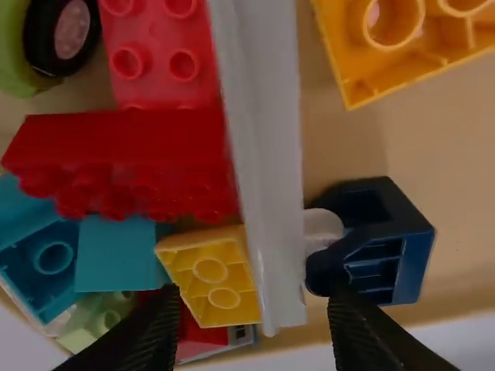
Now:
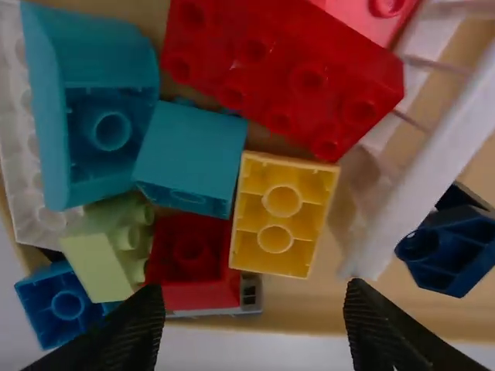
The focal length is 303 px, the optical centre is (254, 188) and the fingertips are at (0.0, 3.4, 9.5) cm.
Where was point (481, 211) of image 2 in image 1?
[378, 227]
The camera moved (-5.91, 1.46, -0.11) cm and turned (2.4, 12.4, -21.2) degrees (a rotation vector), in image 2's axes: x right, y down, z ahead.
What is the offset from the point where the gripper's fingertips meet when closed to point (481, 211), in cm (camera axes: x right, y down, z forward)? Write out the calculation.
Match in image 1: (378, 227)
Lens distortion: small
Without the rotation = (378, 227) rotated by (-2.4, -12.4, 21.2) degrees = (286, 266)
Parallax in x = 286 − 481 = -195 px
Pixels from centre = 286 − 254 = 32 px
Depth = (focal length × move right − pixels from centre × move ahead) ÷ parallax = (303 × (-5.91) − 32 × (-0.11)) ÷ (-195) = (-1790.73 − (-3.52)) ÷ (-195) = -1787.21 ÷ (-195) = 9.2 cm
Right of the camera = (x − centre x) × depth ÷ focal length = (481 − 254) × 9.2 ÷ 303 = 6.9 cm
Down from the camera = (y − centre y) × depth ÷ focal length = (211 − 188) × 9.2 ÷ 303 = 0.7 cm
Offset = (right, down, depth) − fingertips = (6.9, 0.7, 9.2) − (0.0, 3.4, 9.5) = (6.9, -2.7, -0.3) cm
Would closing now pinch that exact spot? no
